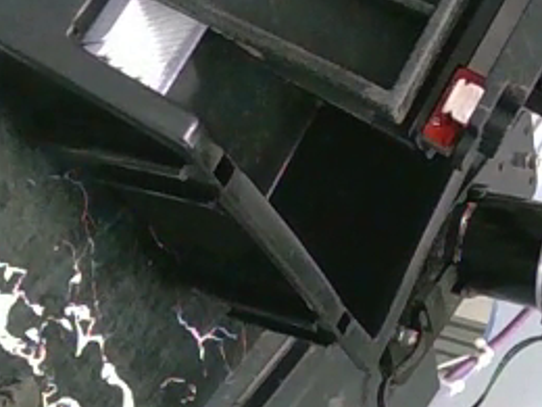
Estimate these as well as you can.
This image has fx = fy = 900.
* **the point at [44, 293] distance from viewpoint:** 304mm.
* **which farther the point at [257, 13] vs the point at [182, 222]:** The point at [182, 222].
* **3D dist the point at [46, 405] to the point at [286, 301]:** 91mm.
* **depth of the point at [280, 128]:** 388mm.
